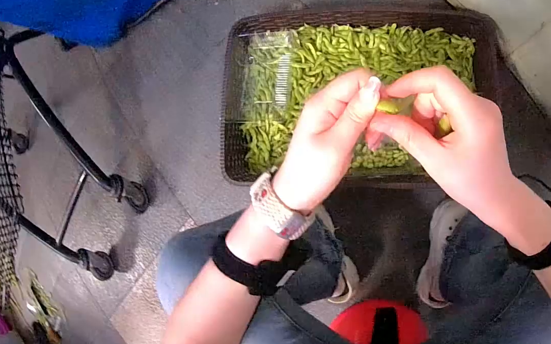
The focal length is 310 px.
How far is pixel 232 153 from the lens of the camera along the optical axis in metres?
0.724

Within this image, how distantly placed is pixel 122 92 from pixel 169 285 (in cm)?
83.3

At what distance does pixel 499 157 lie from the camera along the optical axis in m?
0.164

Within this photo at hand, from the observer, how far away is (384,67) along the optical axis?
662 mm

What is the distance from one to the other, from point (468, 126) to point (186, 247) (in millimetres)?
295

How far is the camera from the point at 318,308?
0.760 metres

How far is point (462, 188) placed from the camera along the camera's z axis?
182 millimetres

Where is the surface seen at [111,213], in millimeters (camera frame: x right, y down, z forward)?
(-577, 129, 971)

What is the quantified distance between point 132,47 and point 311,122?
3.164 ft

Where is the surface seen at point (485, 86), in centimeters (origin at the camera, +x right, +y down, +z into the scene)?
(50.6, -22.4, 62.8)

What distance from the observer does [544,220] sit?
16.5cm

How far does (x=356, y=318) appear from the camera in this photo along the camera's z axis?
680 millimetres

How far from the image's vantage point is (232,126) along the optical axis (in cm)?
72.4

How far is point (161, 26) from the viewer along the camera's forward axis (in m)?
0.887

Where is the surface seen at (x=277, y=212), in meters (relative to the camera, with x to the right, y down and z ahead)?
(0.001, 0.030, 0.235)

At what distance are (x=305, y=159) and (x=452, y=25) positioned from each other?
663 millimetres
